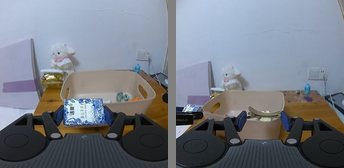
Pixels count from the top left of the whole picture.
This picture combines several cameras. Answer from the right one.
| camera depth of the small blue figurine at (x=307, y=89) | 60.8 cm. |
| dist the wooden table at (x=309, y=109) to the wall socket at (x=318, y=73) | 34.4 cm. |
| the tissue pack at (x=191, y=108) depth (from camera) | 19.4 cm. |
